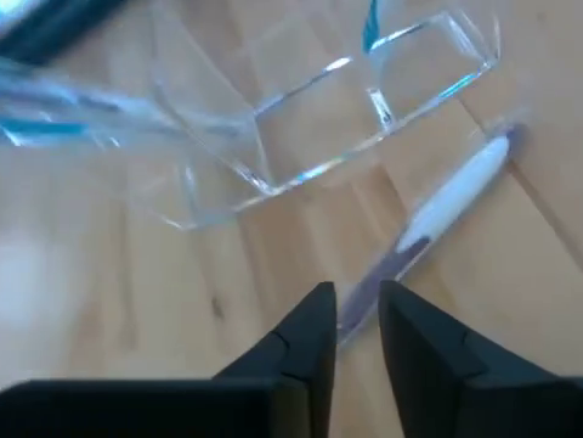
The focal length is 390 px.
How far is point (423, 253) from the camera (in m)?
0.158
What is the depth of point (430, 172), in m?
0.170
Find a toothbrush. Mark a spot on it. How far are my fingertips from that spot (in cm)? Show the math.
Where the fingertips would meet: at (360, 291), depth ≈ 11.0 cm
Toothbrush: at (439, 213), depth ≈ 15.7 cm
Forward = object depth - fingertip depth = 15.7 - 11.0 = 4.7 cm
Right of the fingertips ≈ 3.6 cm
Down from the fingertips ≈ -2.3 cm
Total distance = √(forward² + right² + down²) = √(4.7² + 3.6² + (-2.3)²) = 6.4 cm
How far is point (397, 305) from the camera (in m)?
0.087
